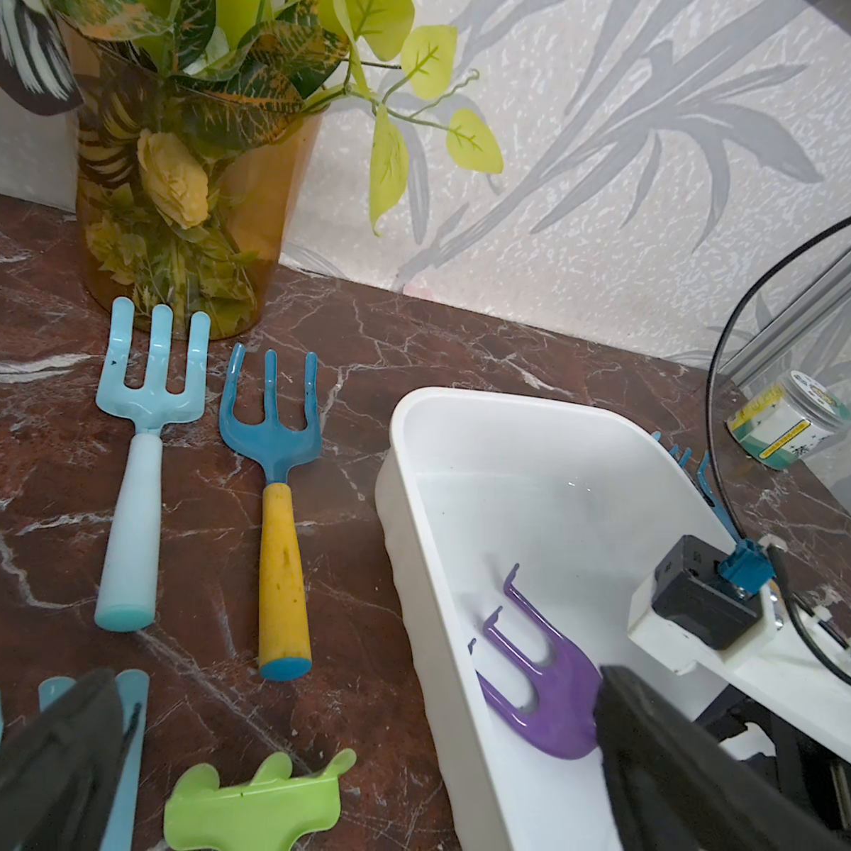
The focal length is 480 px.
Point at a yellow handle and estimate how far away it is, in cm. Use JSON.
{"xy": [286, 651], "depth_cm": 22.7}
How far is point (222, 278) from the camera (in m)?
0.37
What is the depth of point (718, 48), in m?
0.46
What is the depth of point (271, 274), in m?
0.40
